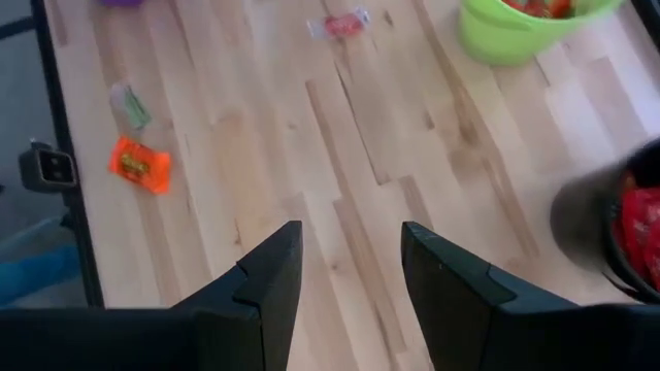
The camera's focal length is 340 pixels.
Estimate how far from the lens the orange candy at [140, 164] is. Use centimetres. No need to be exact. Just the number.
41
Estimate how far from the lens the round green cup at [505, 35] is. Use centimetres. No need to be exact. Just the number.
33
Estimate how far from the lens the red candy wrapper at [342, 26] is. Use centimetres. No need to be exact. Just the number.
43
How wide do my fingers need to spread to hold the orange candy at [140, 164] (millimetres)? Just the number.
46
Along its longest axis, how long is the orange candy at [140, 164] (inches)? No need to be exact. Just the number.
3
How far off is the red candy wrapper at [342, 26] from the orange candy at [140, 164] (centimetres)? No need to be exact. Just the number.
31
